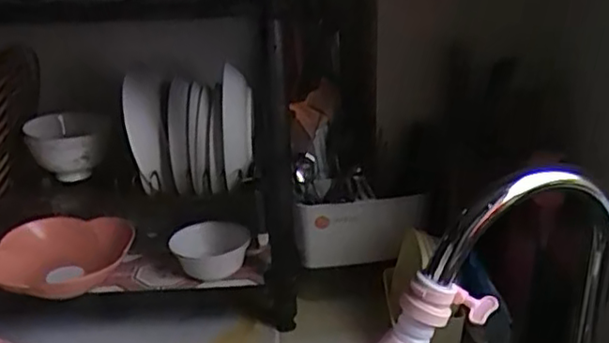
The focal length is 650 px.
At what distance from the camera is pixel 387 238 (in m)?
0.916

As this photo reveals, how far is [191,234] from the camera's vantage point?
2.987ft

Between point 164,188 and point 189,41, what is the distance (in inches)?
9.81

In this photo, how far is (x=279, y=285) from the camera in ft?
2.877

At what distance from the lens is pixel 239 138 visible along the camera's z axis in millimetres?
959

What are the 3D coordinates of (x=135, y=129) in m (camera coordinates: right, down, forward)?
(-0.246, -0.061, 0.952)

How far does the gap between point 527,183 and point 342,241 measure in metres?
0.463

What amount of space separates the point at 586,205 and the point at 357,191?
0.311 m

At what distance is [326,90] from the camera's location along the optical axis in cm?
107.2

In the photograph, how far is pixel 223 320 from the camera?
0.921 metres

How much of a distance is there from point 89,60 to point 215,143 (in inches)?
10.15

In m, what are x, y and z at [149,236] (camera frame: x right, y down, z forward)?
(-0.239, 0.101, 1.000)

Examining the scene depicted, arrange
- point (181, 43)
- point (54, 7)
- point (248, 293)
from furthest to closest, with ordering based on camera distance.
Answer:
point (181, 43), point (248, 293), point (54, 7)

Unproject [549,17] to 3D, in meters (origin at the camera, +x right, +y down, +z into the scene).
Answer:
(0.259, -0.163, 0.688)

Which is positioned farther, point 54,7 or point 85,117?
point 85,117

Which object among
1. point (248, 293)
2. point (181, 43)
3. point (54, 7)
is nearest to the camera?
point (54, 7)

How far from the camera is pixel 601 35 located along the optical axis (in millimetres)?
738

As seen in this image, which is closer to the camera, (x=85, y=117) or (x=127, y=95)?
(x=127, y=95)

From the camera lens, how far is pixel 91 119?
111.8cm

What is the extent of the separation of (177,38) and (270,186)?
1.043ft

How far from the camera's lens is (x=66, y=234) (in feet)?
3.076

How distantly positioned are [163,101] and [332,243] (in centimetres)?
32.8

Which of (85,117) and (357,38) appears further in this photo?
(85,117)
